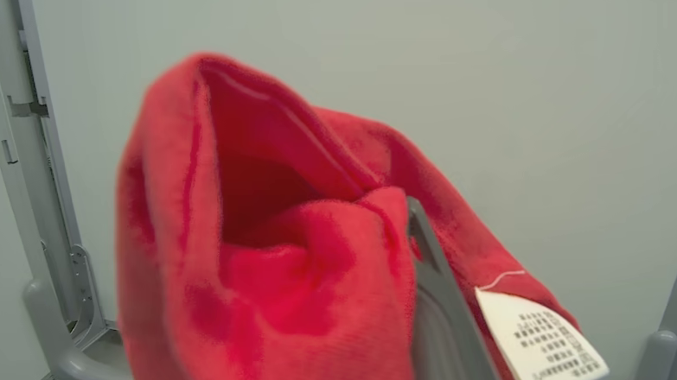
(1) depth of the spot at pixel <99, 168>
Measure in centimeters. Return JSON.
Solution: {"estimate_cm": 72.9}
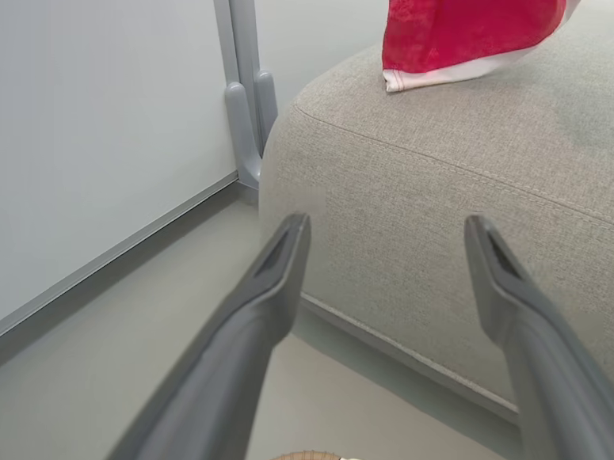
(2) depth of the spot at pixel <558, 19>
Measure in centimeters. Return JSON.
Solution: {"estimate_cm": 29.6}
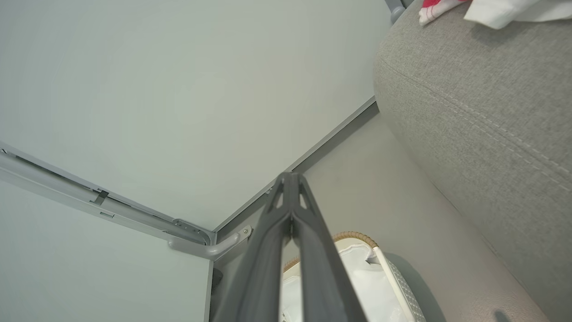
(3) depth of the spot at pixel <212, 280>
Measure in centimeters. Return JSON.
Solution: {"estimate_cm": 83.2}
